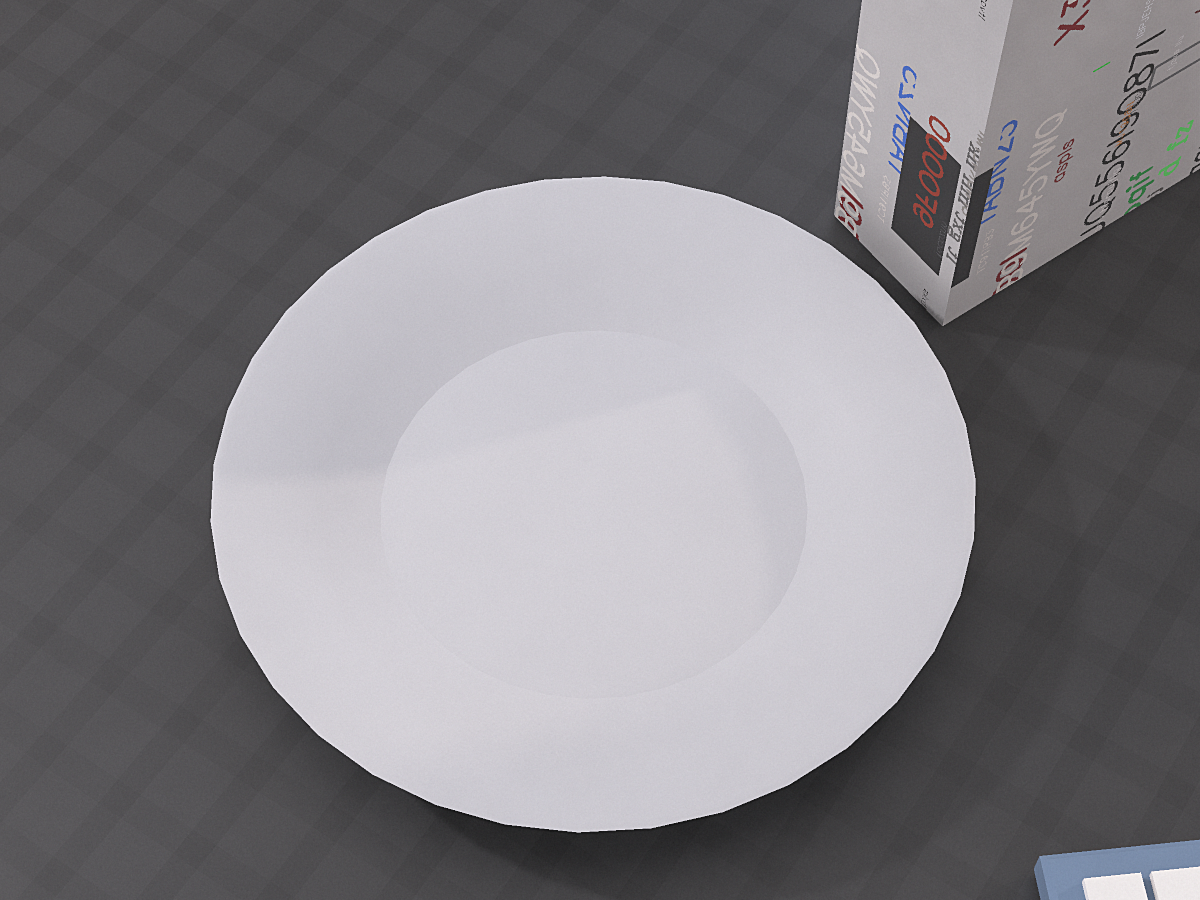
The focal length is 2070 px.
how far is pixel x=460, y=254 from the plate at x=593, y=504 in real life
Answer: 101 millimetres
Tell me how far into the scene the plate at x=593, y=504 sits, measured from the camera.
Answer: 652 millimetres
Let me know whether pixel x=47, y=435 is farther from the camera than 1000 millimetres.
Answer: no
